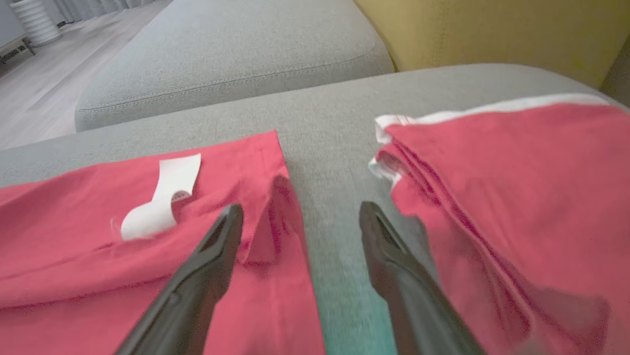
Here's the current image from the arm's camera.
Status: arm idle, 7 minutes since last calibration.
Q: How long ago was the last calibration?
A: 7 minutes
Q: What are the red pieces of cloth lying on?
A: They are lying on a grey upholstered surface that looks like a sofa.
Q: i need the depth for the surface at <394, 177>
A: 0.152 m
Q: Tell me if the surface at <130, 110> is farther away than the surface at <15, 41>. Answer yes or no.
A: no
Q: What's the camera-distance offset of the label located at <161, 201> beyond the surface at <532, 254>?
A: 0.040 m
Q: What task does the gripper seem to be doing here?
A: It seems to be handling pieces of fabric, perhaps to fold or tidy them.
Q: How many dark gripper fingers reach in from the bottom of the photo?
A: There are two dark gripper fingers.
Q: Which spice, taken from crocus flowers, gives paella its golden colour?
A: Saffron
